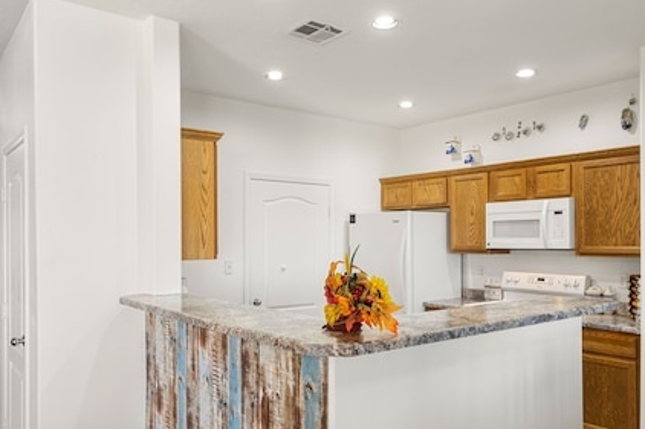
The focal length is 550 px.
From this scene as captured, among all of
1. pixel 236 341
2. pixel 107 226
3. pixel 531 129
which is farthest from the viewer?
pixel 531 129

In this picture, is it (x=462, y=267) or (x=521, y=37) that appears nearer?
(x=521, y=37)

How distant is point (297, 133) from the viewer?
5.29 meters

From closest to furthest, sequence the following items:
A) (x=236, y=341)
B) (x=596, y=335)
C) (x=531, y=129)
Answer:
1. (x=236, y=341)
2. (x=596, y=335)
3. (x=531, y=129)

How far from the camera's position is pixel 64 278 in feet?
9.30

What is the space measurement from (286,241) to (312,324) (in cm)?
313

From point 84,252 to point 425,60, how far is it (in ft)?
8.17

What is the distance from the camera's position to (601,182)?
13.2ft

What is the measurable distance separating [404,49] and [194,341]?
2.24 meters

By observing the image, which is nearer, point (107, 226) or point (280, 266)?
point (107, 226)

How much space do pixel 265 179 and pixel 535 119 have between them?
248cm

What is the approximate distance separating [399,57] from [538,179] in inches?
65.1

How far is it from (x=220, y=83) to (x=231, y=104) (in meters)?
0.51

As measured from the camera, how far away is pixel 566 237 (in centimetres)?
420

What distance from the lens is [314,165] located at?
539 centimetres

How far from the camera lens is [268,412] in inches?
80.0

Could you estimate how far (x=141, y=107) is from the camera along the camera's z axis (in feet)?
10.3

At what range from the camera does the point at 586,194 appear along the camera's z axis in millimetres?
4128

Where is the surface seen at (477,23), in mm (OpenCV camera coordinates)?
(877, -1076, 3131)

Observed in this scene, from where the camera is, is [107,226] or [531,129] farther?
[531,129]

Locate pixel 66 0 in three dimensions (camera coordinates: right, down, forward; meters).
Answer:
(-1.32, -1.10, 2.88)

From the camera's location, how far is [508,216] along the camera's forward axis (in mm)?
4608

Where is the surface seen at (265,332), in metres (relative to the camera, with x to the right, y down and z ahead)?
(-0.19, 0.40, 1.82)
